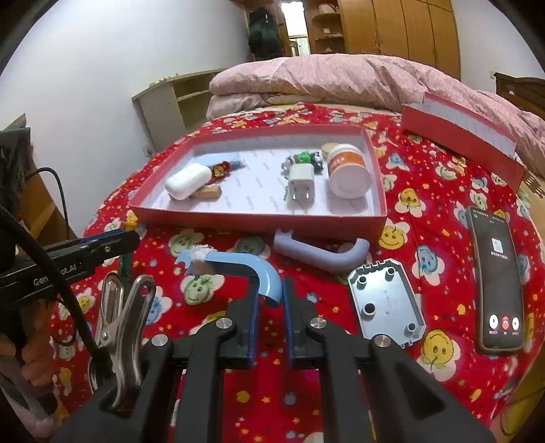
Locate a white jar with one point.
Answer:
[347, 170]

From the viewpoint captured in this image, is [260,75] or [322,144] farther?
[260,75]

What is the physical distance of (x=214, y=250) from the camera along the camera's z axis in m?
0.130

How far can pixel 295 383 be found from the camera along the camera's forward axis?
10.5 centimetres

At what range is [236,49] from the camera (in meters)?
2.019

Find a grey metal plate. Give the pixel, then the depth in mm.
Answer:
[385,303], 125 mm

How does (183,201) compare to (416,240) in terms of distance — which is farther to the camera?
(183,201)

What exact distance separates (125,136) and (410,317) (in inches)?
65.00

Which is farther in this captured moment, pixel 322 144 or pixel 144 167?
pixel 144 167

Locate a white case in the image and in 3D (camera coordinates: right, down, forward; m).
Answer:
(187,182), at (-0.096, -0.052, 0.220)

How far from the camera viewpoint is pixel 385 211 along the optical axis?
140 millimetres

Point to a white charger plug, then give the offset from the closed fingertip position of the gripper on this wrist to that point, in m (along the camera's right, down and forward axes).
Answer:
(301, 186), offset (0.026, -0.077, 0.066)

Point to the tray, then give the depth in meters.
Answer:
(259, 222), 0.170 meters

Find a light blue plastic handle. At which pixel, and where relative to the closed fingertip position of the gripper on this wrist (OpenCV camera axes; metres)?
(238, 264), offset (-0.021, -0.016, -0.009)

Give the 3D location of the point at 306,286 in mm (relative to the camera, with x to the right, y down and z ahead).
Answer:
(24, 43, 150)

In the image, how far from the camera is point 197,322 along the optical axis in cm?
14.3

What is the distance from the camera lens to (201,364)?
0.183ft

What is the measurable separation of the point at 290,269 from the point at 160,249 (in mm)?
140

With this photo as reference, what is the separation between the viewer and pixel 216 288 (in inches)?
6.32

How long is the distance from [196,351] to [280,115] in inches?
20.80

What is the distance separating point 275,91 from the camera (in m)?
0.661

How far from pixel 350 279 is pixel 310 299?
32 mm

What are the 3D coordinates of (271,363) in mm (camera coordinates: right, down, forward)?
(-1, 87, 117)
